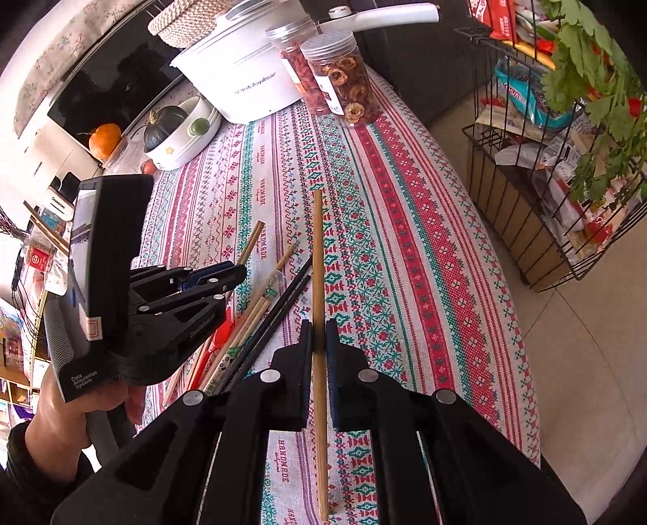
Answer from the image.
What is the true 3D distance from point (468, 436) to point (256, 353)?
19.0 centimetres
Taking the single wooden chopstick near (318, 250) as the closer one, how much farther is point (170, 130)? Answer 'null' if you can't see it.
18.9 centimetres
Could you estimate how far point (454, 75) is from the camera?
46.6 centimetres
